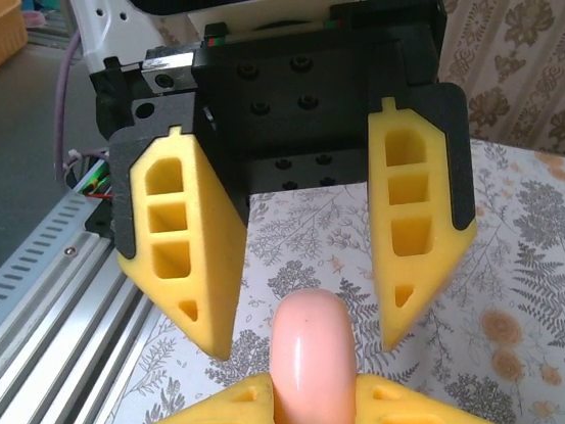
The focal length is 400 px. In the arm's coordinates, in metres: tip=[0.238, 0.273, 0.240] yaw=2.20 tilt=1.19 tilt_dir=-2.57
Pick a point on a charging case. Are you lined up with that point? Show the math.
Charging case: at (311, 347)
Going straight down, the gripper lands at: (313, 396)
Gap right in the picture ≈ -0.002 m
Gap up in the picture ≈ 0.005 m
Picture right, in the arm's axes = (cos(yaw), sin(yaw)) = (cos(2.20), sin(2.20)) = (-0.589, 0.808)
Picture up, in the arm's axes = (-sin(yaw), cos(yaw)) = (-0.808, -0.589)
Move = gap right × picture right + gap up × picture up = -0.002 × (-0.589, 0.808) + 0.005 × (-0.808, -0.589) = (-0.003, -0.005) m
New position = tip + move = (0.238, 0.273) + (-0.003, -0.005) = (0.235, 0.268) m
Distance to move = √((-0.003)² + (-0.005)²) = 0.006 m
Lined up (within 0.02 m)? 0.006 < 0.02, so yes
